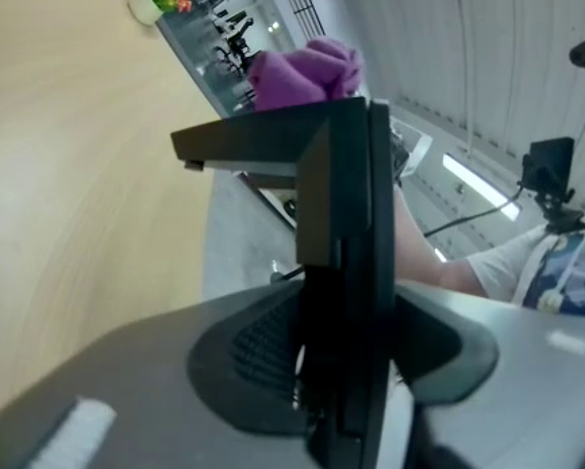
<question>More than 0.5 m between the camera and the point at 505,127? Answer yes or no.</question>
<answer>Yes</answer>
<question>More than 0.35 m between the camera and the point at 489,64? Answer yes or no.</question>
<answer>Yes</answer>
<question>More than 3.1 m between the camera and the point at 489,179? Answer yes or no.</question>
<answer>No</answer>
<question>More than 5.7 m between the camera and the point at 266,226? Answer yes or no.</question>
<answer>No</answer>
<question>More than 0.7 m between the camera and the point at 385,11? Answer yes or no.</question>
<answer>Yes</answer>
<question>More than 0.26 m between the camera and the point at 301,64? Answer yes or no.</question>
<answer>No</answer>
